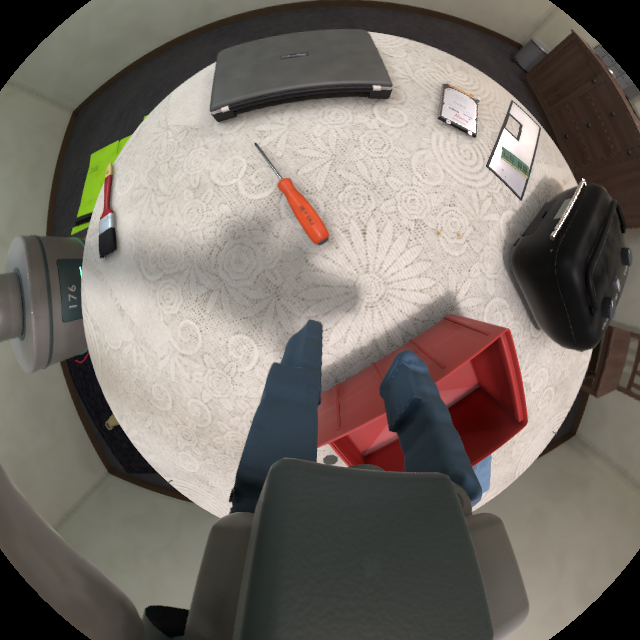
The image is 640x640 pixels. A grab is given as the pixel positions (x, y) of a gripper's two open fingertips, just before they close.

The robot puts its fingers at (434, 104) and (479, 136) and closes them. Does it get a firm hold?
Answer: Yes

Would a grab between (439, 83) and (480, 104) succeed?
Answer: No

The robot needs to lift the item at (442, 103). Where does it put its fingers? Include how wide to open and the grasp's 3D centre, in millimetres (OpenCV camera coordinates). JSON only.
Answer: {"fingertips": [[434, 96], [480, 120]], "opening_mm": 90, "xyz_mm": [234, -358, 235]}

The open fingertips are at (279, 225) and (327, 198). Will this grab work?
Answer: Yes

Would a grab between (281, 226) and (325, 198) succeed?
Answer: Yes

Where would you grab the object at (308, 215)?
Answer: [[288, 221], [318, 203]]

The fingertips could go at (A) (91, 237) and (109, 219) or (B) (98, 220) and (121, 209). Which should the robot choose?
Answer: B

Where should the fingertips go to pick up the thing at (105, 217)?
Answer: [[97, 228], [122, 215]]

